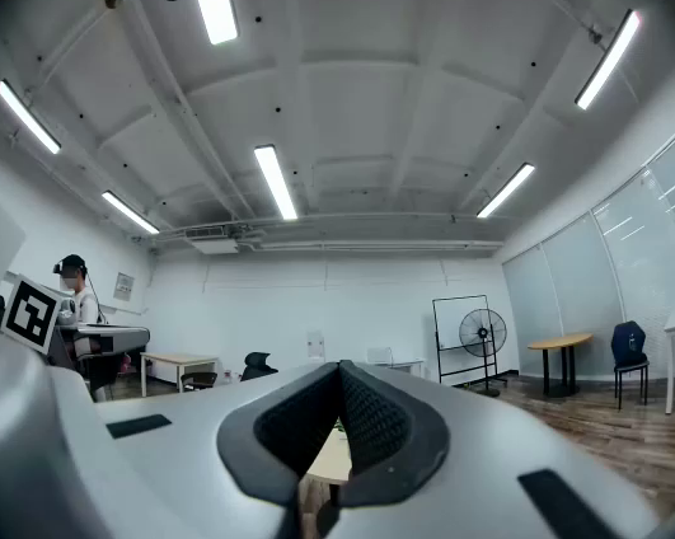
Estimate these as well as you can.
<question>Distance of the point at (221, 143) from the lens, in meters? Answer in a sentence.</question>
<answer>The camera is separated from the point at (221, 143) by 2.137 meters.</answer>
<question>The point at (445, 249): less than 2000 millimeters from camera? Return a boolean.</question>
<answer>False</answer>
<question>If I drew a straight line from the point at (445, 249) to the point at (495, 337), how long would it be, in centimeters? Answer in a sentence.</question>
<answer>The vector from the point at (445, 249) to the point at (495, 337) has a length of 186.2 centimeters.</answer>
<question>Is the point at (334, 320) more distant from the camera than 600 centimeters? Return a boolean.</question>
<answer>False</answer>
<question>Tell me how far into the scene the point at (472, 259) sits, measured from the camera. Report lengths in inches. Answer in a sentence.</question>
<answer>Looking through the camera, the point at (472, 259) is about 146.5 inches away.</answer>
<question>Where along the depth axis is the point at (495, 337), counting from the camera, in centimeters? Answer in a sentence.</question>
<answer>The camera is separated from the point at (495, 337) by 262.0 centimeters.</answer>
